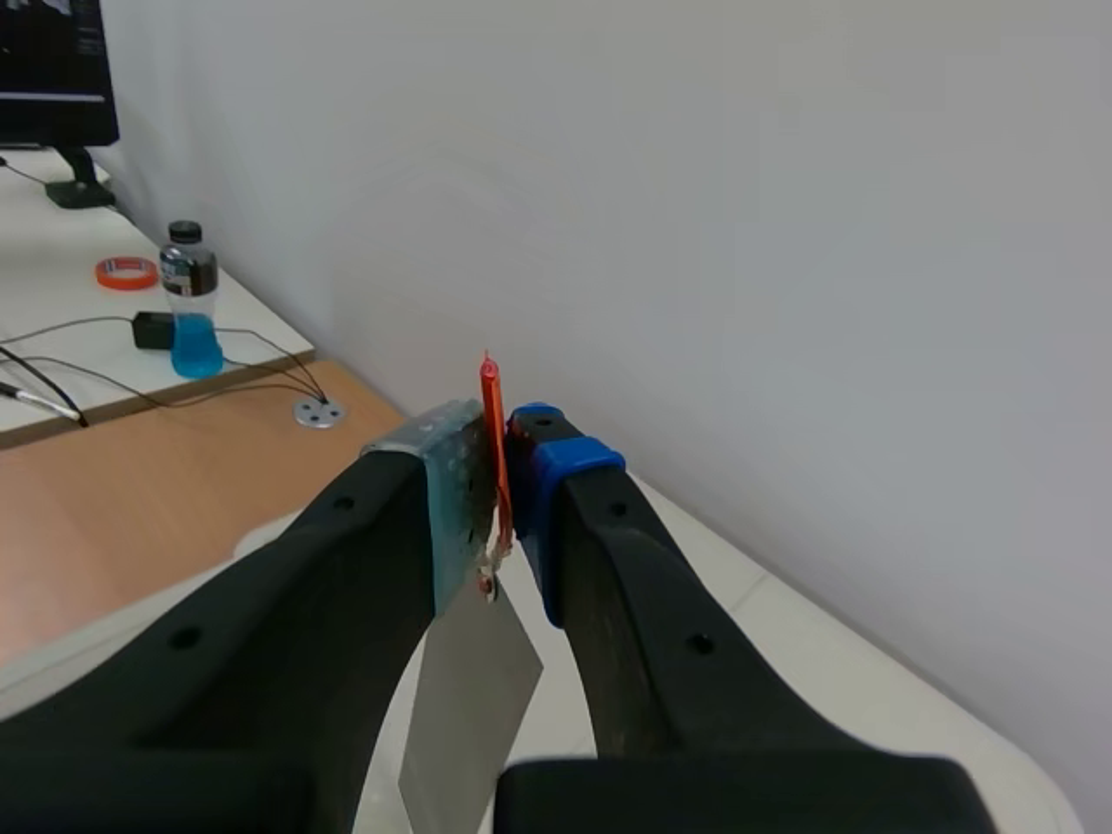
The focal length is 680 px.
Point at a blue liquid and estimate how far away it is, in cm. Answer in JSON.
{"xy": [198, 357], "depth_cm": 98.4}
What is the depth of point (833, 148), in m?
0.530
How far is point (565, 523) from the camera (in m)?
0.100
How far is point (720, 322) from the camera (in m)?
0.649
